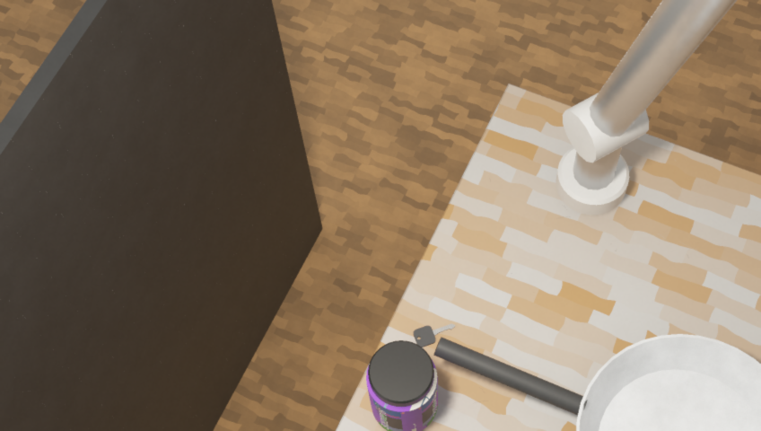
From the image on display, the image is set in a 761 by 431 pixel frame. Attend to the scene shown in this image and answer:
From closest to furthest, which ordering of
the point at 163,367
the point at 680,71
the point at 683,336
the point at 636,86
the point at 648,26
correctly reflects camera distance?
1. the point at 648,26
2. the point at 636,86
3. the point at 683,336
4. the point at 163,367
5. the point at 680,71

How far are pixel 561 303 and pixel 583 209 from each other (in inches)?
4.73

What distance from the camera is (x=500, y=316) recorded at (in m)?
1.36

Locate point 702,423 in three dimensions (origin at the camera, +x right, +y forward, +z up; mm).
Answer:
(355, 1286, -229)

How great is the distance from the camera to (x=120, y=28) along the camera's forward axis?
1255 millimetres

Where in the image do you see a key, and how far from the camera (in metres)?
(429,334), 1.350 metres

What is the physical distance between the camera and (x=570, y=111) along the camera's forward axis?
50.21 inches

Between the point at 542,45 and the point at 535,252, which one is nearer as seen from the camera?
the point at 535,252

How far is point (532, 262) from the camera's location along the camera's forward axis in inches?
54.60

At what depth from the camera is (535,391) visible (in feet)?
4.15

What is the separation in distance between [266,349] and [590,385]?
98.9 cm

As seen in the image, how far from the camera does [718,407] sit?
4.244 feet

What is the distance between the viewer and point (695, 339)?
128.9cm

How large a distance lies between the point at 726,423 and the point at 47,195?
30.64 inches

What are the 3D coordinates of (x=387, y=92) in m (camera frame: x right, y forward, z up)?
(0.014, 2.388, 0.251)

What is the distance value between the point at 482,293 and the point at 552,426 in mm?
177

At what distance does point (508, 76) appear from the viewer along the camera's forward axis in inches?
94.11

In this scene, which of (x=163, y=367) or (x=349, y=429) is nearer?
(x=349, y=429)
